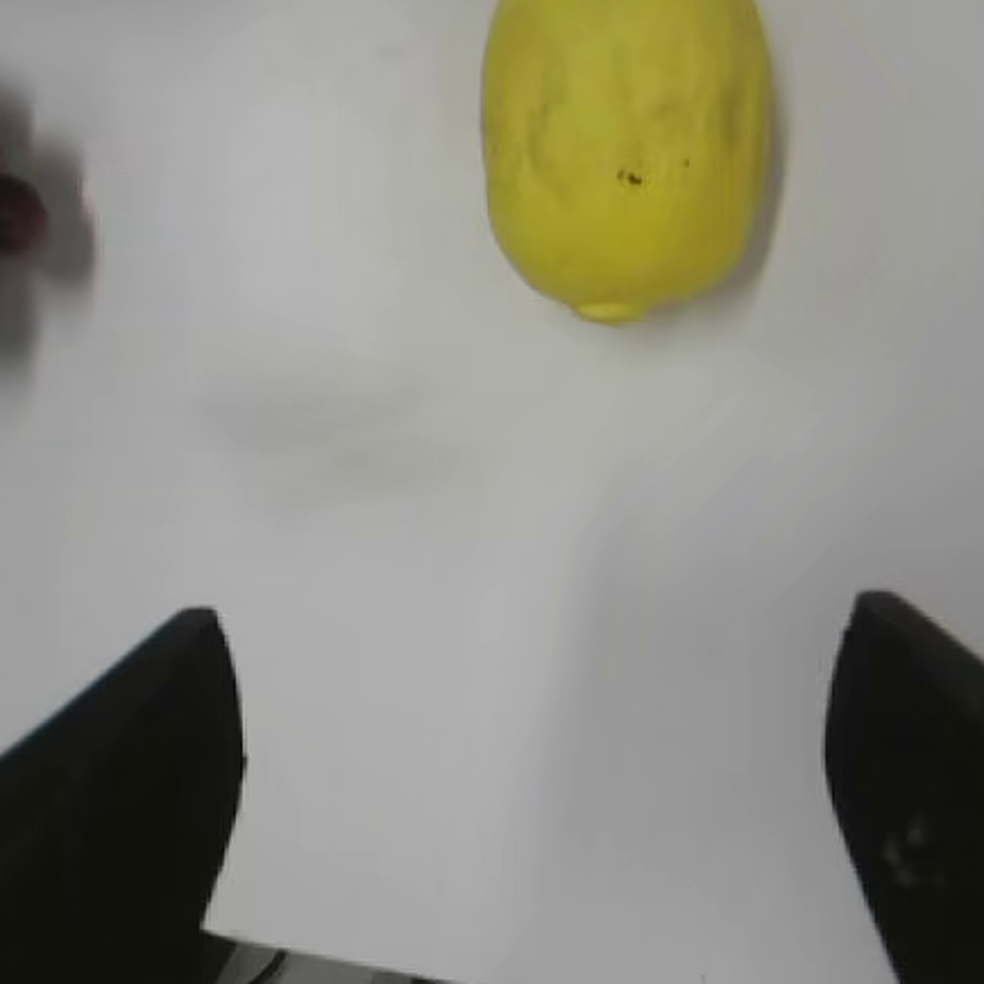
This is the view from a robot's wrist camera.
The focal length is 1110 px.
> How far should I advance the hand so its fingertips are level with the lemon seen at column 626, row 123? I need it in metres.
~0.131 m
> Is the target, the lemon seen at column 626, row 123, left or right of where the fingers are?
right
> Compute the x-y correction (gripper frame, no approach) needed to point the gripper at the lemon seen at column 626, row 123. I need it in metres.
right: 0.020 m; up: 0.043 m
